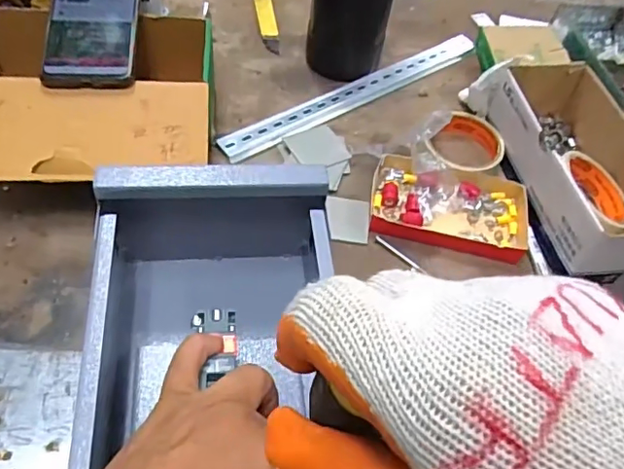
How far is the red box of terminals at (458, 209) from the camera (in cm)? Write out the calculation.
Endpoints: (371, 191), (528, 226)
Real size ≈ 15.9 cm
Size in the image = √((528 − 371)² + (226 − 191)²) = 161 px
Focal length ≈ 550 px
Depth = focal length × real size ÷ size in the image = 550 × 15.9 ÷ 161 = 54.3 cm
